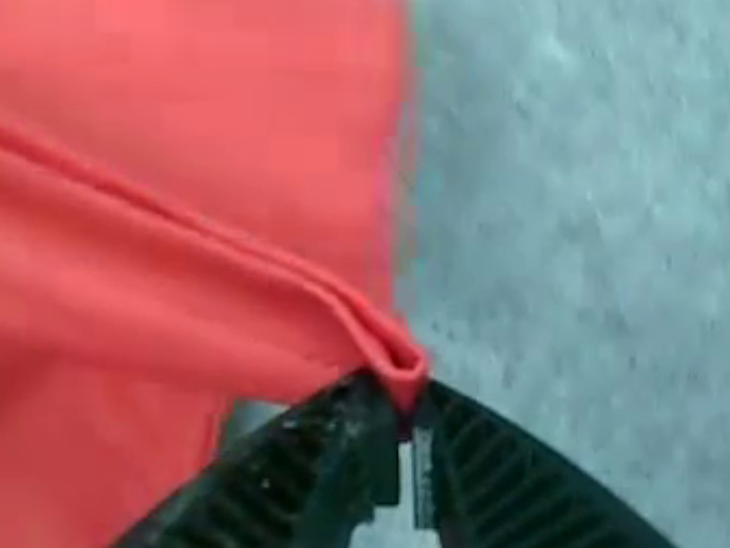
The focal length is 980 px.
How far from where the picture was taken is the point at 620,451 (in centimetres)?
29.5

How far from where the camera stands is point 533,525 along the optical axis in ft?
0.329

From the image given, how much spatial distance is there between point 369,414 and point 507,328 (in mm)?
167

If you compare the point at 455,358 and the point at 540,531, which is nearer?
the point at 540,531

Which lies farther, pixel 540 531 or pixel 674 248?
pixel 674 248

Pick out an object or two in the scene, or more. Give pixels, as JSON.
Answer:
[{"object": "red shirt", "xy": [109, 241]}]

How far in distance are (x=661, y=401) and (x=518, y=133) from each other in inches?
3.72

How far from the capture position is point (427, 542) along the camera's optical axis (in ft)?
0.910

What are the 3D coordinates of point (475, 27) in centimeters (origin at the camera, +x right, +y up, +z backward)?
(3.2, 7.2, -28.2)

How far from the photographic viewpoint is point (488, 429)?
11.9cm

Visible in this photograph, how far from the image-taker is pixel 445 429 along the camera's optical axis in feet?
0.392

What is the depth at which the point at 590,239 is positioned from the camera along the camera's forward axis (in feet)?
0.957

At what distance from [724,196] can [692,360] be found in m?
0.054

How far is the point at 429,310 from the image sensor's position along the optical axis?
27.9 centimetres

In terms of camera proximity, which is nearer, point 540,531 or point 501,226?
point 540,531

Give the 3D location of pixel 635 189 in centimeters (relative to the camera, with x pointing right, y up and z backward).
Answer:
(8.3, 2.6, -29.5)

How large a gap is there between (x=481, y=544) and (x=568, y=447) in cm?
19.9

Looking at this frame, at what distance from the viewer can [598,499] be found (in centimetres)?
10.3
